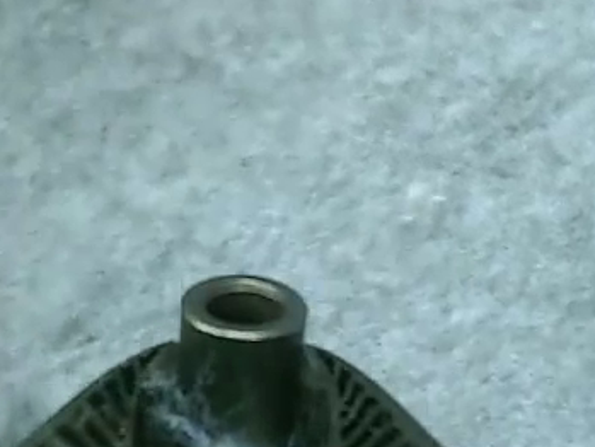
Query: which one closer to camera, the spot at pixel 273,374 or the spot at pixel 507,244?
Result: the spot at pixel 273,374
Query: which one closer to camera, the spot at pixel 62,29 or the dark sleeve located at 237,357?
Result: the dark sleeve located at 237,357
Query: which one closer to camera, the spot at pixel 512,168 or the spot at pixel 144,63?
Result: the spot at pixel 512,168
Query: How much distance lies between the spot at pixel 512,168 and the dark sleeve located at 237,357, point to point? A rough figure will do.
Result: 10 cm
